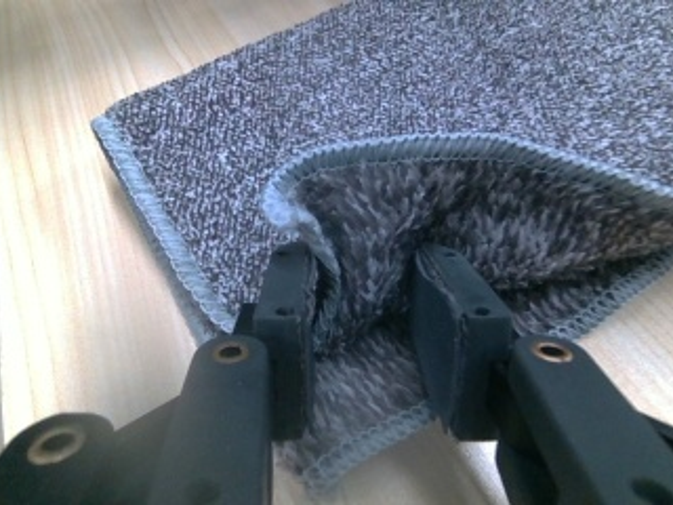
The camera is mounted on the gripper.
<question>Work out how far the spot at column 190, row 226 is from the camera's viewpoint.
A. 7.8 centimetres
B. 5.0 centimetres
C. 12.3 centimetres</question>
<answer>C.</answer>
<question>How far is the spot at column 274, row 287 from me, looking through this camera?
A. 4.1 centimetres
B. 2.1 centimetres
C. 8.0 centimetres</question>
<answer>C.</answer>
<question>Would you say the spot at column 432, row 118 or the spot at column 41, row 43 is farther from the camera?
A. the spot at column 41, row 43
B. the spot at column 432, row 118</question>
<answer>A.</answer>
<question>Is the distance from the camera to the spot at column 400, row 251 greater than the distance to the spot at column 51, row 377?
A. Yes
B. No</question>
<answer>B.</answer>
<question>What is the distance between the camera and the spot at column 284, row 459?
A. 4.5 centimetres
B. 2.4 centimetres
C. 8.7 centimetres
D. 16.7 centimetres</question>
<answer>C.</answer>
